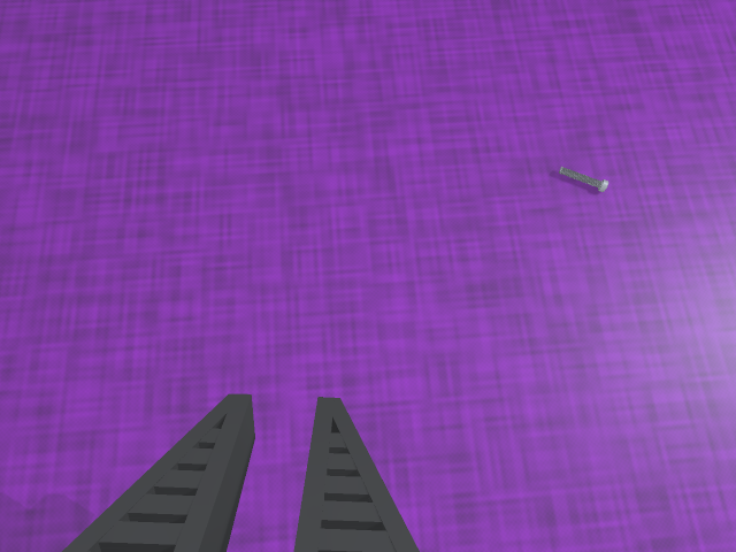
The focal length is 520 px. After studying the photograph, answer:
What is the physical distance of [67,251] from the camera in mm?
193

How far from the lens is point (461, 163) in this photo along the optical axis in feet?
0.683

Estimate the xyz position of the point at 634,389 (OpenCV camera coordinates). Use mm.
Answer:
(93, 39, 180)

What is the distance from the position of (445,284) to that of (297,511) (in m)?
0.092

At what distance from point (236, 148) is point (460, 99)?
9.5 centimetres

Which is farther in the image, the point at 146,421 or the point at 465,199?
the point at 465,199

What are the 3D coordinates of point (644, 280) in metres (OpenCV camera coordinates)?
(0.103, 0.002, 0.194)

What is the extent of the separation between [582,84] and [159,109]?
0.179 m

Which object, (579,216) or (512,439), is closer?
(512,439)

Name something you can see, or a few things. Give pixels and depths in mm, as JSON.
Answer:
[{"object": "bolt", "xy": [584, 178], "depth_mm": 203}]

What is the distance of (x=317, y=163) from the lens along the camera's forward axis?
0.207m

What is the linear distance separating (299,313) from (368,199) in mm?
52

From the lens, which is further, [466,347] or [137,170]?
[137,170]

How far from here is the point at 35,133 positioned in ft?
0.684

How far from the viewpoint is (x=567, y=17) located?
0.233m

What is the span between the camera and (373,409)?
0.176 metres

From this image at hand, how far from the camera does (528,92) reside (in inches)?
8.66

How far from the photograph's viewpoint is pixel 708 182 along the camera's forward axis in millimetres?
208
